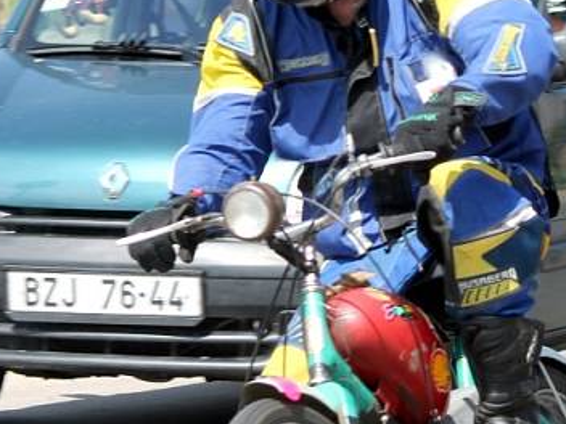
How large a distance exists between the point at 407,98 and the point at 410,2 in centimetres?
18

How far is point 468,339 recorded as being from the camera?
501 cm

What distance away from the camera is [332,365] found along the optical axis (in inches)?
183

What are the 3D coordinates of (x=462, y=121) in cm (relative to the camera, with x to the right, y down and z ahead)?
(32, -16, 461)

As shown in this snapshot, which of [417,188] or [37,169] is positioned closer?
[417,188]

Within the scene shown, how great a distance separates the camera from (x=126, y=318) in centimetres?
791

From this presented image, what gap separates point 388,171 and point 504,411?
60cm

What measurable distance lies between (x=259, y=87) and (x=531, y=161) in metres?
0.55

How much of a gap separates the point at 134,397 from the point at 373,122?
4.78 metres

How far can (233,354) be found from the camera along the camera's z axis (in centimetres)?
790

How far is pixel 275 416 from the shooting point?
4.53m

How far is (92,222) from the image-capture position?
8010 millimetres

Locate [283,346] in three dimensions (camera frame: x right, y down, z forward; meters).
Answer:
(0.00, 0.24, 4.76)

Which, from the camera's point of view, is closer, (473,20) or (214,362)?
(473,20)

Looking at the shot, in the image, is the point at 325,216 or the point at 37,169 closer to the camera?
the point at 325,216

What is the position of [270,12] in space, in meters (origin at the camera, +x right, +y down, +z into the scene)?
(-0.02, -0.39, 5.06)

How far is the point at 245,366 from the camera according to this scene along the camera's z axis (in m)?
7.80

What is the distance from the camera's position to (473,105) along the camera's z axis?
15.1 feet

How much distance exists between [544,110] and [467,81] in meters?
3.86

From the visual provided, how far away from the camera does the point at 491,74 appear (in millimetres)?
4728

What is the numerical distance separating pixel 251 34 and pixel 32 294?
3.10m
